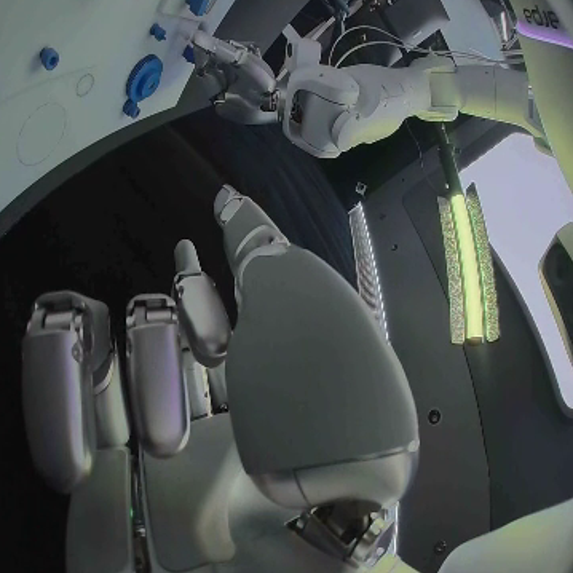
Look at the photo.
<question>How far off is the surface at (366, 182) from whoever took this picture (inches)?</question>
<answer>~111.3 inches</answer>
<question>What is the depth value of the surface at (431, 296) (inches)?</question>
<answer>~61.6 inches</answer>
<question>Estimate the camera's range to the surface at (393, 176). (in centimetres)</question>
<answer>~275.8 centimetres</answer>
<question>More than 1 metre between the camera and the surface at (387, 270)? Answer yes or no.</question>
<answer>yes</answer>
